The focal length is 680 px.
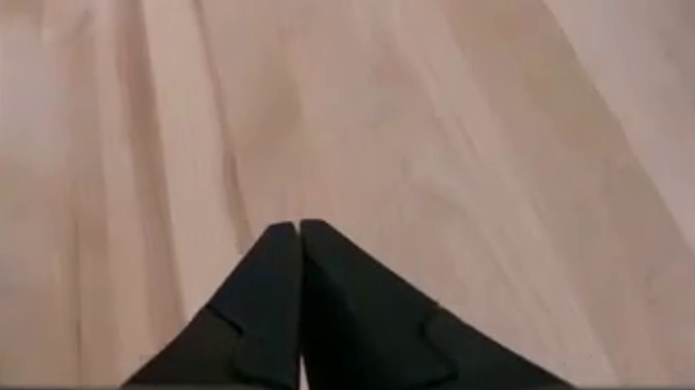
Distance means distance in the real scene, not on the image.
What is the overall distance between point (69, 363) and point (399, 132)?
0.23 m

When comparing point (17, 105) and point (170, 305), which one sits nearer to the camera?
point (170, 305)

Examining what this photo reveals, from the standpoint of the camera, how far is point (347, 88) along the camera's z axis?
15.23 inches

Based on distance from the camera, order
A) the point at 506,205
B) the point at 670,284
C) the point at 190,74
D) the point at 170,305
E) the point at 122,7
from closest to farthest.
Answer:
the point at 670,284 → the point at 506,205 → the point at 170,305 → the point at 190,74 → the point at 122,7

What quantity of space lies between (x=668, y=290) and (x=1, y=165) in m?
0.42

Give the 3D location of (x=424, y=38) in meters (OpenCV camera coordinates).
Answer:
(0.041, -0.087, 0.382)

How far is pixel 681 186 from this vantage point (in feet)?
1.03

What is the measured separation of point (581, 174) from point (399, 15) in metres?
0.14

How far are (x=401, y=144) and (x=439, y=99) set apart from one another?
1.23 inches

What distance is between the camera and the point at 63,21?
1.644ft

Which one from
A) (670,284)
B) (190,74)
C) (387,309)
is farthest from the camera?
(190,74)

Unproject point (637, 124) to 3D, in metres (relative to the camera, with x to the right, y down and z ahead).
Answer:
(0.128, -0.033, 0.328)

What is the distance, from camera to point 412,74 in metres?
0.38

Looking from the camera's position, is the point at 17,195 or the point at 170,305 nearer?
the point at 170,305

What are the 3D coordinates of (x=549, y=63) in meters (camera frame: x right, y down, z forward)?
(0.098, -0.066, 0.352)

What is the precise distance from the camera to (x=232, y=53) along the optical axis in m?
0.43

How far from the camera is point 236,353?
64 mm

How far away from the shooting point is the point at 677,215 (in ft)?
1.01

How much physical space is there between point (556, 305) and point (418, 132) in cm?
10.7

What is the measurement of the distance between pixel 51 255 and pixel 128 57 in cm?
14.9

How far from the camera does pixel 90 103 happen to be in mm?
457

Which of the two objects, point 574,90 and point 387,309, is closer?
point 387,309

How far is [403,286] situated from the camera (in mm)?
84
